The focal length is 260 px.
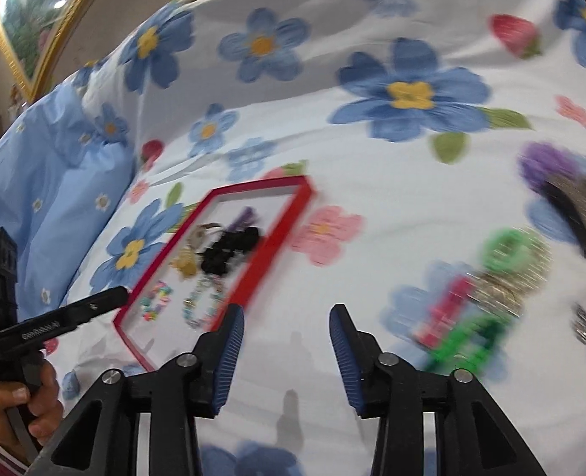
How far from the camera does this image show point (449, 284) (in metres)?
0.177

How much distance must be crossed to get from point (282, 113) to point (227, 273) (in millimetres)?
335

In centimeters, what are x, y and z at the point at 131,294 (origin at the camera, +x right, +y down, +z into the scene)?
(-24.4, 8.6, 33.7)

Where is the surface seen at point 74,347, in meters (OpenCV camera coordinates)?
(-0.400, 0.200, 0.326)

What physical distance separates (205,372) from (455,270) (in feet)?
0.635

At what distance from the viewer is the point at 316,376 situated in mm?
176

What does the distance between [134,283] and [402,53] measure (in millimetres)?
618

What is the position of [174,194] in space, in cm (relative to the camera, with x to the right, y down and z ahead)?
(-25.4, -9.5, 52.2)

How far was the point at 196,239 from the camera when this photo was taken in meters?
0.374

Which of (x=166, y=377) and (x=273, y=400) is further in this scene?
(x=273, y=400)

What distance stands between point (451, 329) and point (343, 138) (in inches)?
11.97

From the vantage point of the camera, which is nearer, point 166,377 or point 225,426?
point 166,377

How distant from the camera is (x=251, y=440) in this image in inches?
5.99

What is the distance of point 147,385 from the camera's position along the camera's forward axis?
2.56 inches

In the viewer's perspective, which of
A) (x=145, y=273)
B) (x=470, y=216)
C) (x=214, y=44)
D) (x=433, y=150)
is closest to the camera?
(x=470, y=216)

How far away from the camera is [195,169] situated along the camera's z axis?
0.530 meters

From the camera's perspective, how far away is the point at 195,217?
1.395ft

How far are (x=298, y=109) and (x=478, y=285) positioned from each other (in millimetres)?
424

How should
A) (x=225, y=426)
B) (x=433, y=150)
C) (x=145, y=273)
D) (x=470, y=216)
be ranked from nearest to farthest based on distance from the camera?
(x=225, y=426) < (x=470, y=216) < (x=433, y=150) < (x=145, y=273)

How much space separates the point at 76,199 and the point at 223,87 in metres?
0.516

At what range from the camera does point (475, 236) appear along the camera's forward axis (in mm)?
190

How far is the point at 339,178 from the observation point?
1.052ft

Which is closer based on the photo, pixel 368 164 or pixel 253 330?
pixel 253 330
